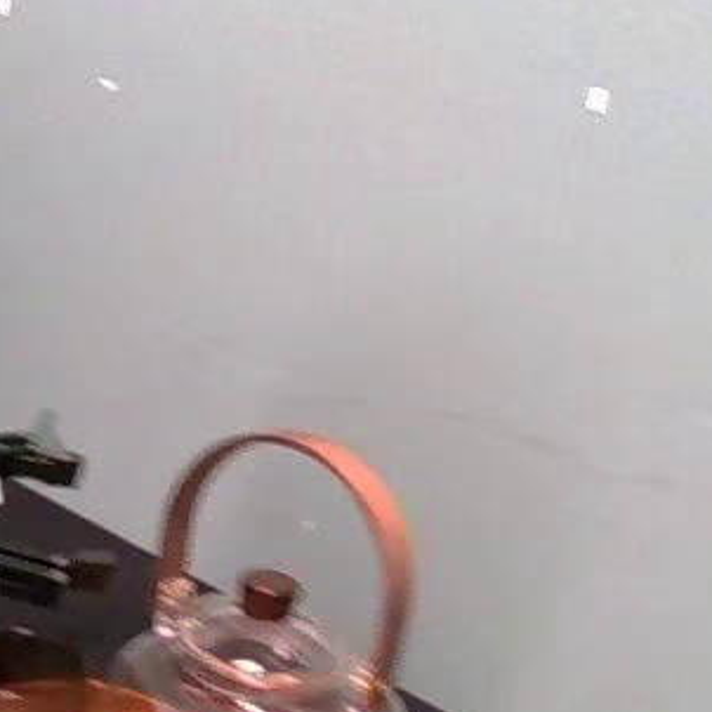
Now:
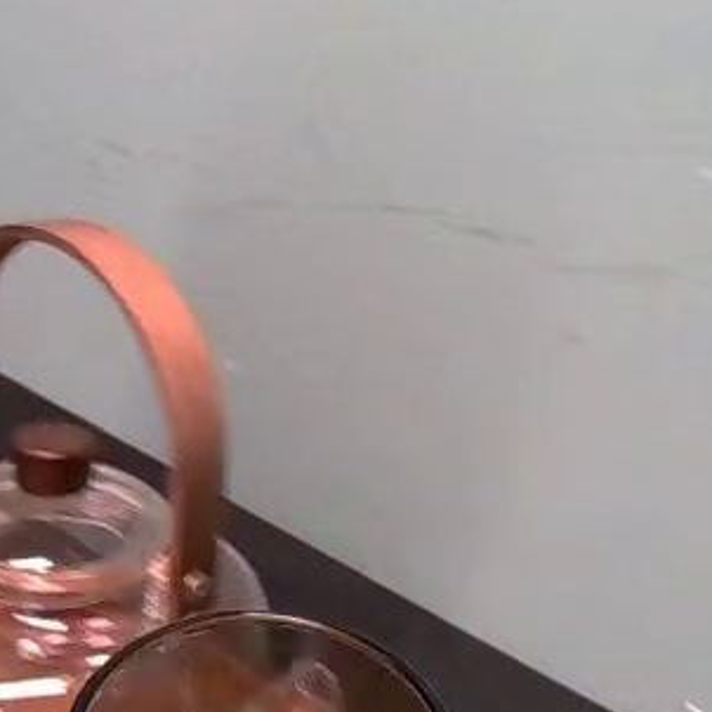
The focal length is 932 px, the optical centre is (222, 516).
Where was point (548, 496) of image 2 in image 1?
[581, 641]
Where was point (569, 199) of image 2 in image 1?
[602, 427]
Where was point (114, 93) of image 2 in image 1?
[220, 304]
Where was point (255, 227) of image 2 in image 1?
[342, 420]
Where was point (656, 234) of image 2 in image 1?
[667, 458]
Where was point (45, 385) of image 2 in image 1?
[123, 529]
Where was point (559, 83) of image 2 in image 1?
[596, 348]
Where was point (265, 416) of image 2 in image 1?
[338, 567]
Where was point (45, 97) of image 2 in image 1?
[153, 298]
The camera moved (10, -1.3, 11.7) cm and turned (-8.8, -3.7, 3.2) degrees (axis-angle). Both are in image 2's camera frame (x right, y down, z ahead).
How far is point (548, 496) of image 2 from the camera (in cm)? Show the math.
Match in image 1: (581, 641)
Lens distortion: small
Corrected for the turn = (581, 641) rotated by (8.8, 3.7, -3.2) degrees = (652, 476)
Disparity in x = 652 - 548 = 104 px
Pixels from centre = 652 - 222 = 430 px
Depth = (focal length * move right - pixels from centre * move ahead) / disparity = (932 * 10 - 430 * 11.7) / 104 = (9320 - 5031) / 104 = 4289 / 104 = 41.2 cm
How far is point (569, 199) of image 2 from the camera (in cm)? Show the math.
Match in image 1: (602, 427)
Lens distortion: small
Corrected for the turn = (602, 427) rotated by (8.8, 3.7, -3.2) degrees = (677, 250)
Disparity in x = 677 - 569 = 108 px
Pixels from centre = 677 - 222 = 455 px
Depth = (focal length * move right - pixels from centre * move ahead) / disparity = (932 * 10 - 455 * 11.7) / 108 = (9320 - 5323.5) / 108 = 3996.5 / 108 = 37.0 cm
